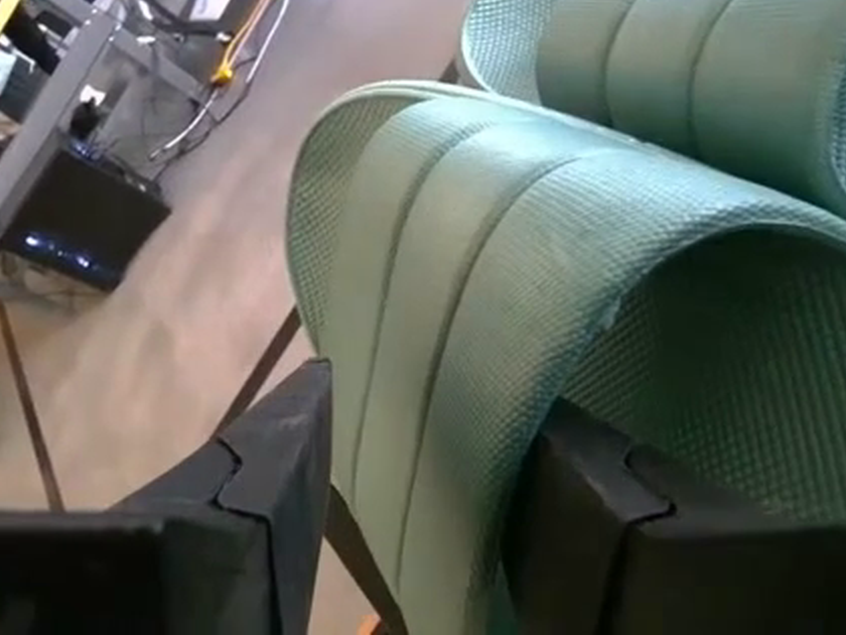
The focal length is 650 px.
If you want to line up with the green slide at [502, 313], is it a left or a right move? Right
